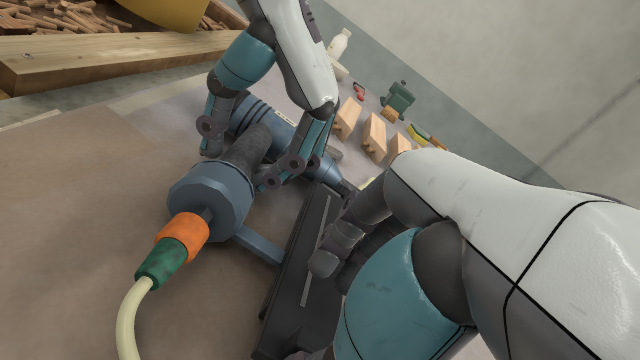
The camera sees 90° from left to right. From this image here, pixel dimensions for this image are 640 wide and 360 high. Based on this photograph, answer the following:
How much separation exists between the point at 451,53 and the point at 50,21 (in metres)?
2.45

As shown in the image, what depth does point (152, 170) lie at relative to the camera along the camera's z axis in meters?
0.30

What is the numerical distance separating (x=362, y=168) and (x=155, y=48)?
1.365ft

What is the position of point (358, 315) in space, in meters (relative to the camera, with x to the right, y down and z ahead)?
(0.012, 0.043, 0.102)

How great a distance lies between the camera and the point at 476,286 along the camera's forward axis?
3.04 inches

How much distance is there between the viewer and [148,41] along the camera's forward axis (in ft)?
1.74

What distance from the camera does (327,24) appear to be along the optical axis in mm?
2416

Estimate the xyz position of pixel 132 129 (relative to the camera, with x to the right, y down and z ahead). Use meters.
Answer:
(-0.190, -0.051, 0.327)

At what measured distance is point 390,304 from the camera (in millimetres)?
94

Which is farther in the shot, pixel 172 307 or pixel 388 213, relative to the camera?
pixel 172 307

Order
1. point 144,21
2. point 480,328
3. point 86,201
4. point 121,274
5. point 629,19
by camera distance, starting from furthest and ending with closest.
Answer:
point 629,19, point 144,21, point 86,201, point 121,274, point 480,328

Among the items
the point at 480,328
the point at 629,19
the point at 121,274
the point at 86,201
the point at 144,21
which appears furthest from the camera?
the point at 629,19

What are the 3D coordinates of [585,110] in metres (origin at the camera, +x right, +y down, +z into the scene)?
(1.996, -0.522, 2.425)

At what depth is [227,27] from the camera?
1032 mm

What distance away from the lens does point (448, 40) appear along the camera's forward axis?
235.4cm

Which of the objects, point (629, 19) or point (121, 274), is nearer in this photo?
point (121, 274)

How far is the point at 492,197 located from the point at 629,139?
9.184 feet

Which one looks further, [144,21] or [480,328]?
[144,21]

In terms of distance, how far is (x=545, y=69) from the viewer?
7.699 feet

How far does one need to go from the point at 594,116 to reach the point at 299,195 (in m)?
2.95

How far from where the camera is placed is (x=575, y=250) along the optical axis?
65 mm

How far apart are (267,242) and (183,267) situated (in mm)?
69
